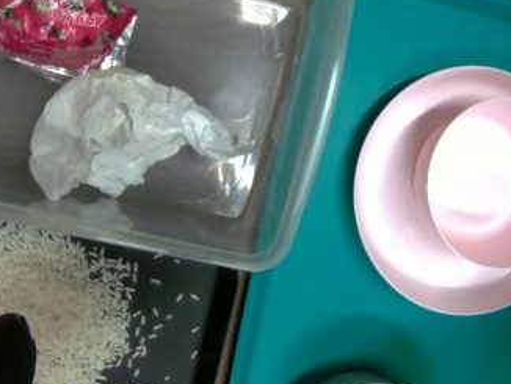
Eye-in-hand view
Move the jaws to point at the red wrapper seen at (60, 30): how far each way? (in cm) Adjust 13.8 cm left and 0.6 cm up.
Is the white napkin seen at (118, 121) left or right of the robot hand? Easy: left.
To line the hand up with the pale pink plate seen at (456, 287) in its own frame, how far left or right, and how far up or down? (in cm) You'd move 13.7 cm right and 18.6 cm down.
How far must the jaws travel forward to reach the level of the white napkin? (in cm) 21.9 cm forward.
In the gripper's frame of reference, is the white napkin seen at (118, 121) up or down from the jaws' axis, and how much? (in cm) The gripper should go 4.2 cm down.
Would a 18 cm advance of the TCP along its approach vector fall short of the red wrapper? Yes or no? yes
